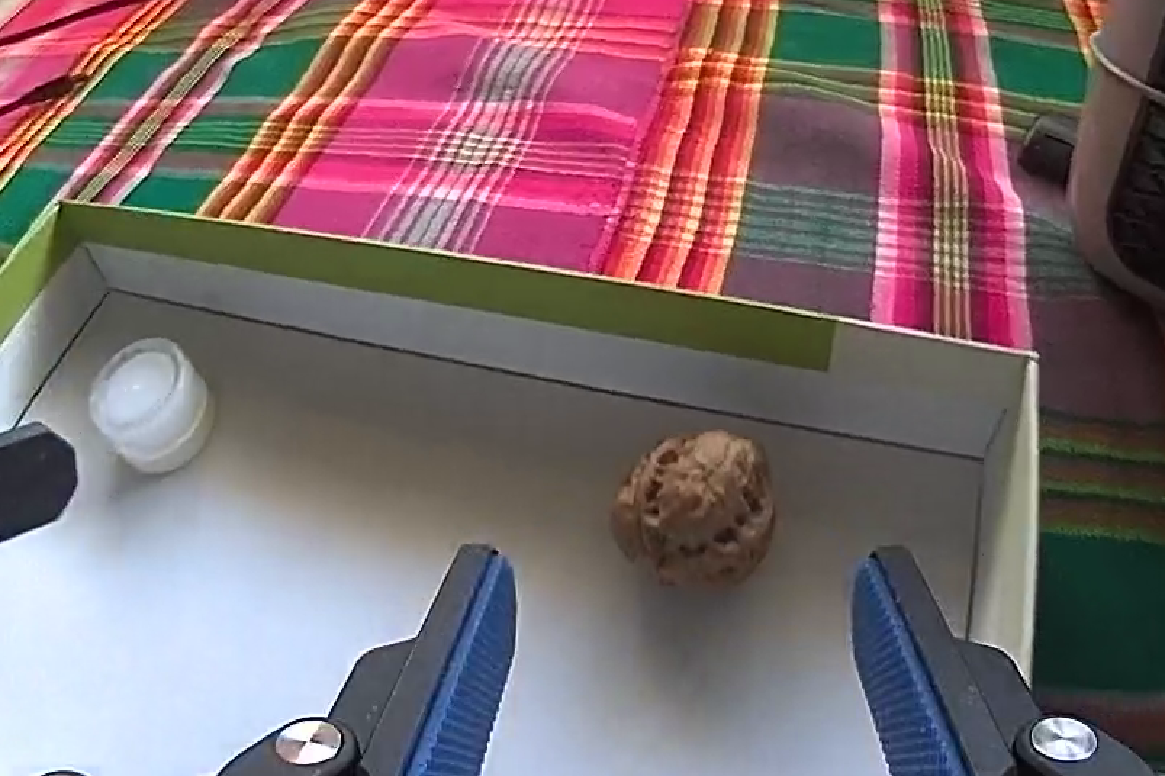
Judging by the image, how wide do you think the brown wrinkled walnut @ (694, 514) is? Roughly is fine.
1 in
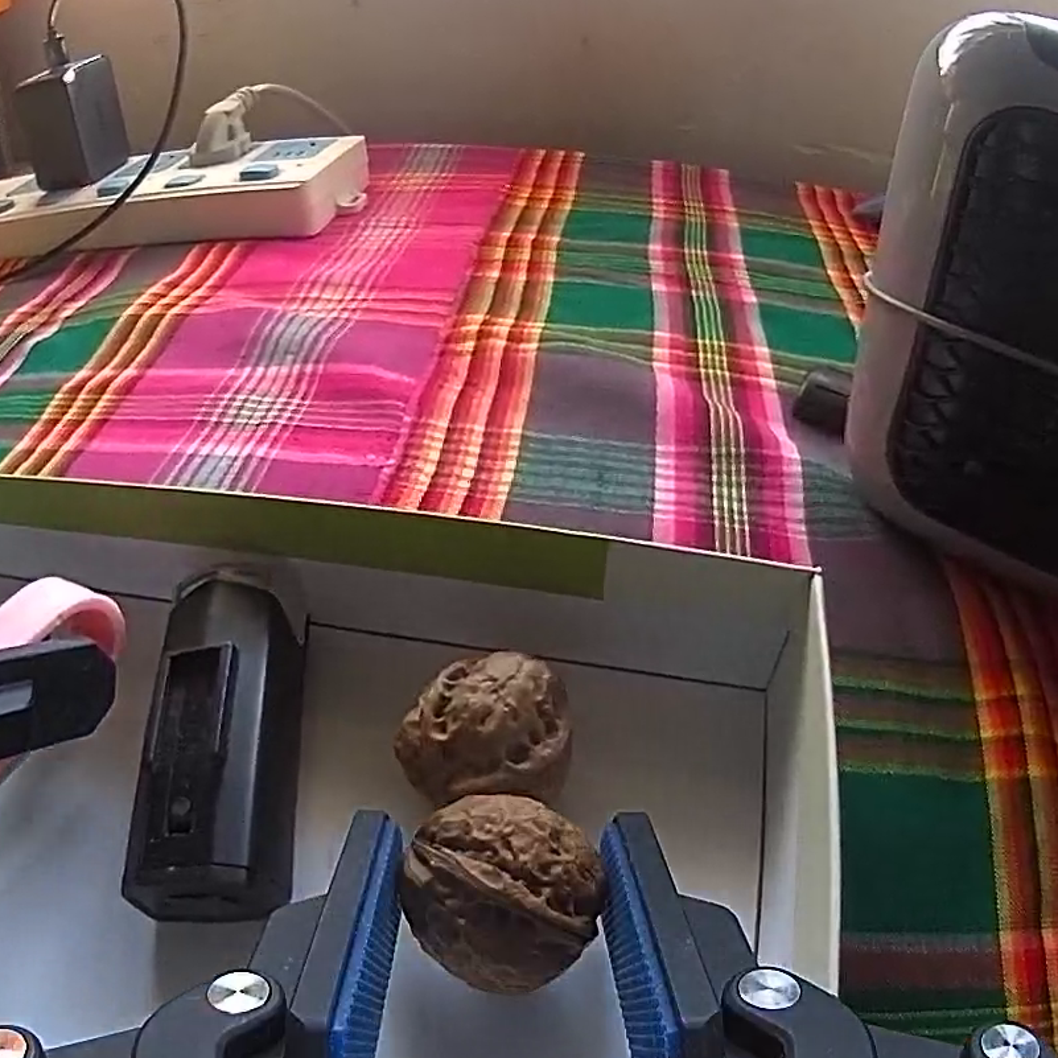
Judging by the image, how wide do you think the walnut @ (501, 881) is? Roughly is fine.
1 in
